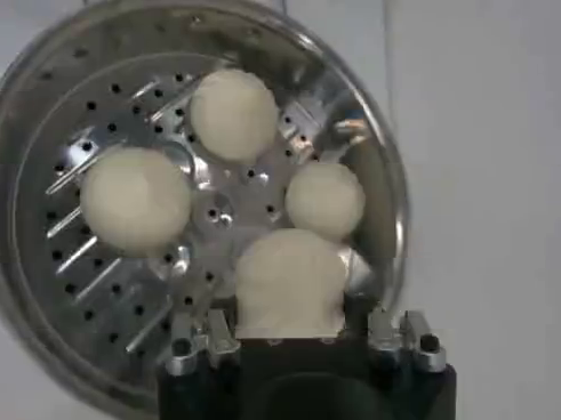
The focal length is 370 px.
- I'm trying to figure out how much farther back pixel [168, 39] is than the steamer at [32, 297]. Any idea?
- approximately 0.057 meters
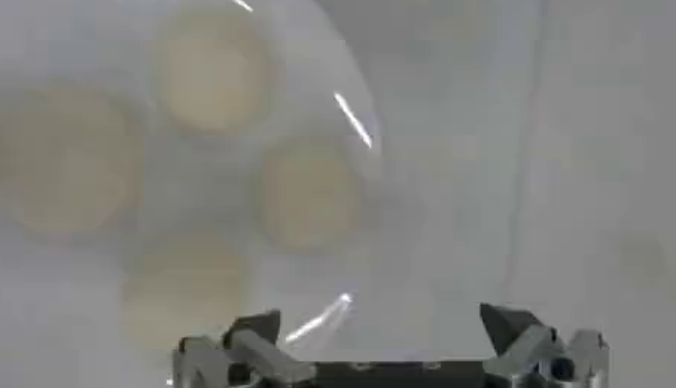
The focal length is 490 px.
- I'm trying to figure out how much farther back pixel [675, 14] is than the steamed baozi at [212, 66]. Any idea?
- approximately 0.102 meters
